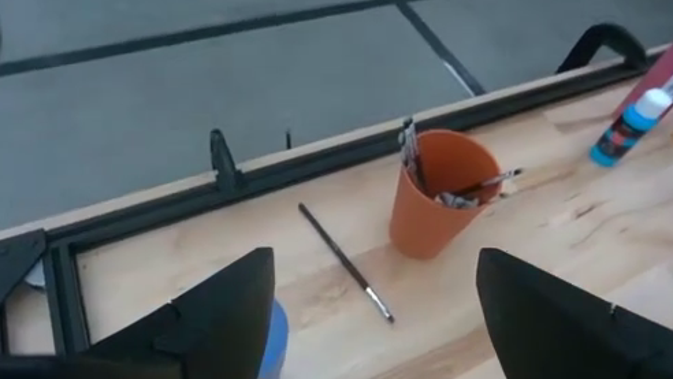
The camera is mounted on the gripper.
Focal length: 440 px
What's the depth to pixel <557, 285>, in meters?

Around 0.084 meters

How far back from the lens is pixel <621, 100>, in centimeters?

Around 60.3 centimeters

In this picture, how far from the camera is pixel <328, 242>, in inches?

Around 16.4 inches

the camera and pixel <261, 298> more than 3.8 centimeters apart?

Yep

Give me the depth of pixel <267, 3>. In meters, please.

Around 2.113 meters

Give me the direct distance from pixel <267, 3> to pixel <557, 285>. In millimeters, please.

Around 2255 millimeters

